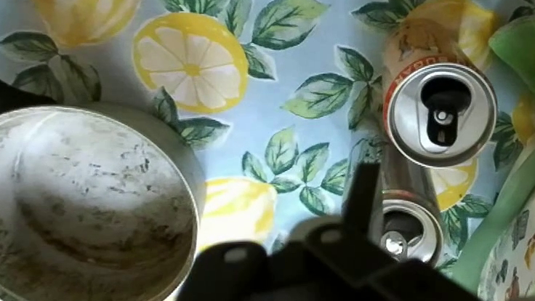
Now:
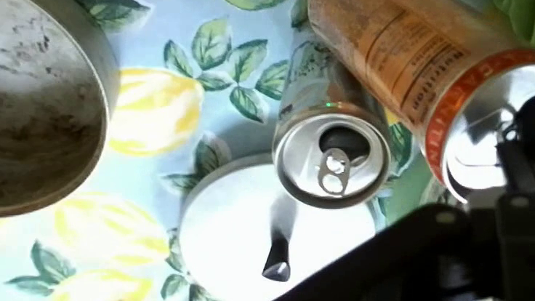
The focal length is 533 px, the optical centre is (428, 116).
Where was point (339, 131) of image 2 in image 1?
[395, 215]
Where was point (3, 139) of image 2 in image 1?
[111, 251]
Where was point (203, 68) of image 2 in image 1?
[276, 173]
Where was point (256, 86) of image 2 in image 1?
[321, 184]
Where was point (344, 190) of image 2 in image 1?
hidden
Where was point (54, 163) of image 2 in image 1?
[153, 270]
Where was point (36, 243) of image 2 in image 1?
out of view
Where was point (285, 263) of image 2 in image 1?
out of view
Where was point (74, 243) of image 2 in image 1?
out of view
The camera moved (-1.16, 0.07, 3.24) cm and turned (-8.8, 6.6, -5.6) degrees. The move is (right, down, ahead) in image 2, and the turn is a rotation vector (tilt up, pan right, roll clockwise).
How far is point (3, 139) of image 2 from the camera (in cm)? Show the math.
Match in image 1: (111, 251)
Lens distortion: small
Corrected for the turn = (111, 251) rotated by (8.8, -6.6, 5.6) degrees = (22, 138)
Parallax in x = 22 - 3 = 19 px
Pixels from centre = 22 - 428 = -406 px
Depth = (focal length × move right - pixels from centre × move ahead) / parallax = (533 × (-1.16) - (-406) × 3.24) / 19 = (-618.28 - (-1315.44)) / 19 = 697.16 / 19 = 36.7 cm
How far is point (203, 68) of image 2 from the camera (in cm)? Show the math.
Match in image 1: (276, 173)
Lens distortion: small
Corrected for the turn = (276, 173) rotated by (8.8, -6.6, 5.6) degrees = (206, 73)
Parallax in y = 73 - 68 = 5 px, too small to triangulate
Depth by eye ≈ 37.1 cm
